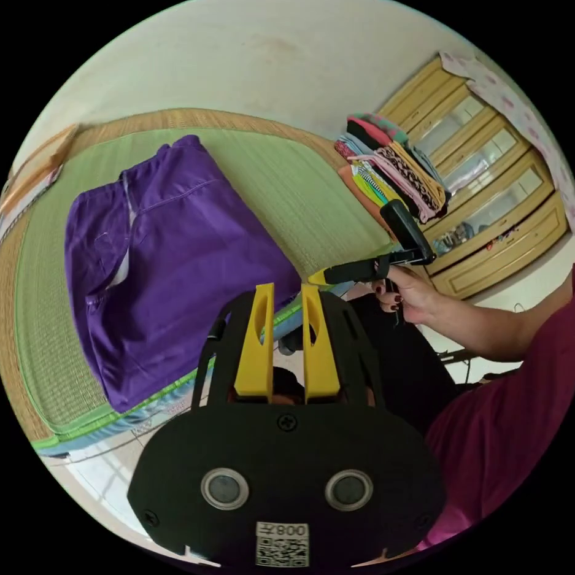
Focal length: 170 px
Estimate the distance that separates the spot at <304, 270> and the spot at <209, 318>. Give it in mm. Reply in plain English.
Best guess: 295 millimetres.
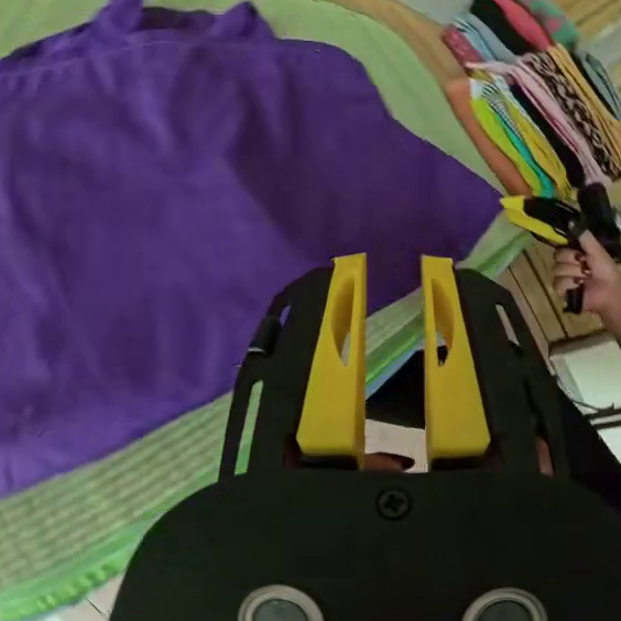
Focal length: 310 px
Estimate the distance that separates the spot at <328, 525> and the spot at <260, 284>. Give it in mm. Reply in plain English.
Best guess: 278 millimetres.
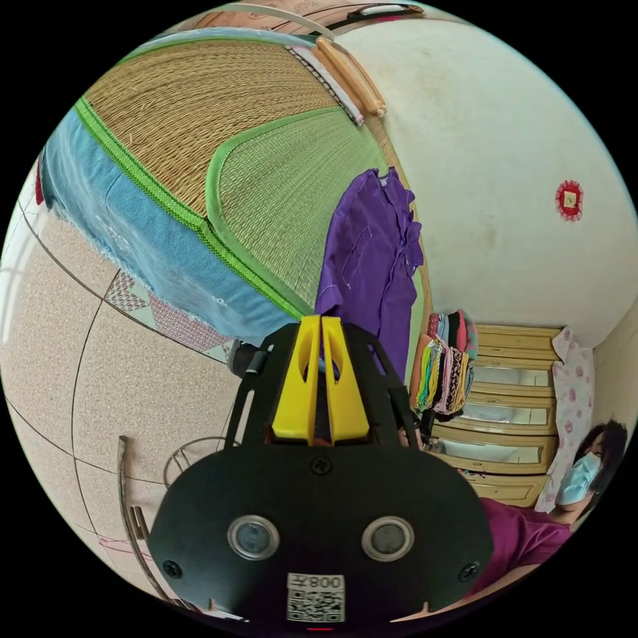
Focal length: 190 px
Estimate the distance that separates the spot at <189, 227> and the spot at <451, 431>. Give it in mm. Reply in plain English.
Best guess: 2930 millimetres.
